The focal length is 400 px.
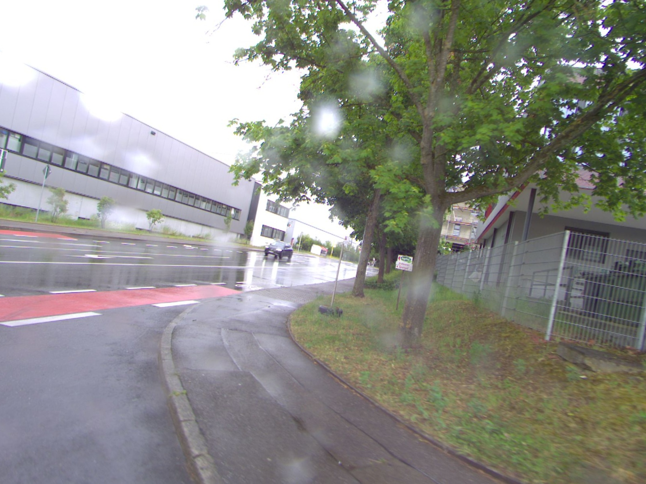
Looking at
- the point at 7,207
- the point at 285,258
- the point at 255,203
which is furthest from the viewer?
the point at 255,203

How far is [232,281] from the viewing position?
15306mm

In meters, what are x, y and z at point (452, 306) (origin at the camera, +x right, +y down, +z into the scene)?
(3.33, 1.60, 10.29)

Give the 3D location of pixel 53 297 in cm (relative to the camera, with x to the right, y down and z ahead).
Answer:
(-509, 100, 739)

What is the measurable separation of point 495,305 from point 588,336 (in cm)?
254

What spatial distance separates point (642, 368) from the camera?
4197mm

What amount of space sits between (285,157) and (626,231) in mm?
16619

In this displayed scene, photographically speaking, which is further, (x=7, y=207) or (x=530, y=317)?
(x=7, y=207)

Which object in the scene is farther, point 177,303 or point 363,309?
point 363,309

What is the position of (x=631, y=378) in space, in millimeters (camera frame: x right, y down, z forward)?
(3132, 1337, 4091)

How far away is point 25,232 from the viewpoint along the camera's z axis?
17823mm

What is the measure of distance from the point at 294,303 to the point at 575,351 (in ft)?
26.3

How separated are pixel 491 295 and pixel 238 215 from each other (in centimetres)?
4531

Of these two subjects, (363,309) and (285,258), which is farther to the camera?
(285,258)

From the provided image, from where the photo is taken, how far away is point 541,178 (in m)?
7.88

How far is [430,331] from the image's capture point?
8.60 meters

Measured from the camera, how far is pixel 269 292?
13353mm

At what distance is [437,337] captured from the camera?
26.3 feet

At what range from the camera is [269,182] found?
791 centimetres

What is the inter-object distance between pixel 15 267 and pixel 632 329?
491 inches

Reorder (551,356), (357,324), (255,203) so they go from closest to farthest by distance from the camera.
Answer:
(551,356) < (357,324) < (255,203)

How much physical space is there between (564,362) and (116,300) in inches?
308

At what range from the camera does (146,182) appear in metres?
37.3
